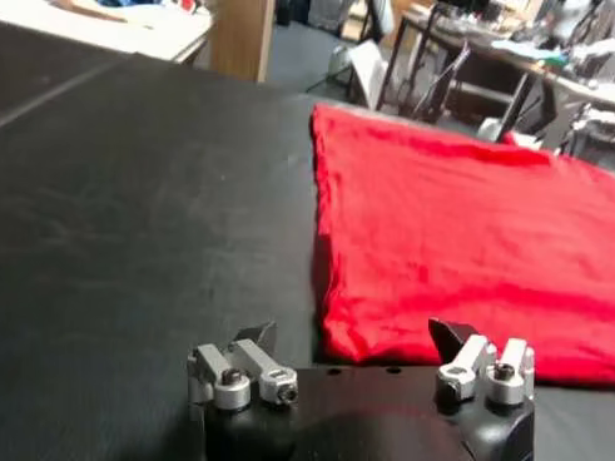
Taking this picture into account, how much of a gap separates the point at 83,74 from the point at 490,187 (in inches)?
19.30

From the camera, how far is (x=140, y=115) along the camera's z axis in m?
0.433

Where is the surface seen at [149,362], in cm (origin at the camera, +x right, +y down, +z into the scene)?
(-7.7, 6.5, 20.7)

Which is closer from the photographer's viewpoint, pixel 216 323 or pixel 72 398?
pixel 72 398

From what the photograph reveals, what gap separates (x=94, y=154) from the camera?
1.155 ft

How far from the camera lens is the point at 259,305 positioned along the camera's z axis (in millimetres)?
254

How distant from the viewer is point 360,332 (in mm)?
239

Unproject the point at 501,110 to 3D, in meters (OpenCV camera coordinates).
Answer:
(1.833, -1.126, 3.734)

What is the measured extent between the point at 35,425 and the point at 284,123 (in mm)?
397

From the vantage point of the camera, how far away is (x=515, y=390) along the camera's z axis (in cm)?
14.9

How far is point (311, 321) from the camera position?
25.2 centimetres

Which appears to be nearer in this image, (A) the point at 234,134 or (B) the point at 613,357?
(B) the point at 613,357

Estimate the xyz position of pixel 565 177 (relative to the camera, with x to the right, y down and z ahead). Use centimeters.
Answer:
(37.3, -7.7, 56.4)

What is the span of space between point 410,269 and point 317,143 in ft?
0.683

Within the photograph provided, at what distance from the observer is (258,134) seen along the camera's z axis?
18.17 inches

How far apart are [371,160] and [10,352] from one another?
0.364 meters

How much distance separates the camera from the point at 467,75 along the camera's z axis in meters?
3.781

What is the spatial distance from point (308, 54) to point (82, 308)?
4.698 m

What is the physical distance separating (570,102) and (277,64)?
289.0 centimetres

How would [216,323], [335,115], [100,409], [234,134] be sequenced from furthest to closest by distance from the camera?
[335,115] > [234,134] > [216,323] > [100,409]

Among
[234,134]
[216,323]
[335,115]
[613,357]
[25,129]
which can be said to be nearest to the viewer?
[216,323]

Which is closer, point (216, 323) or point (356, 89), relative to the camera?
point (216, 323)

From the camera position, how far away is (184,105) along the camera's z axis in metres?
0.481
